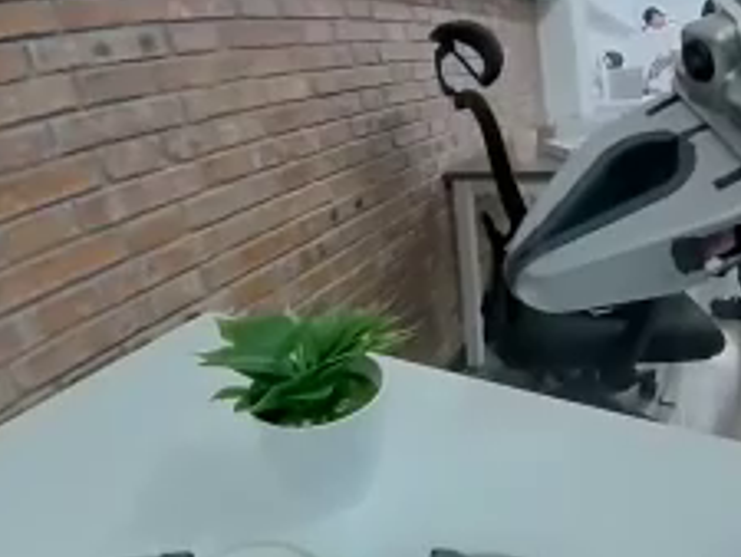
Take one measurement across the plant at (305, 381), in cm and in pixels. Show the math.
Physical span ≈ 8.2 cm
Edge pixels: (303, 318), (307, 424)
Span in the image = √((307 − 303)² + (424 − 318)²) = 106 px
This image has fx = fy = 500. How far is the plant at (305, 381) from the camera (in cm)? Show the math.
Depth = focal length × physical span / span in the image = 500 × 8.2 / 106 = 38.7 cm
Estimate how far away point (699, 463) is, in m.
0.327
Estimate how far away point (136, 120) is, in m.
0.735
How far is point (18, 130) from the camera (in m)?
0.600
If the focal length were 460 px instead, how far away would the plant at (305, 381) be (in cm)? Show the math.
Depth = focal length × physical span / span in the image = 460 × 8.2 / 106 = 35.6 cm
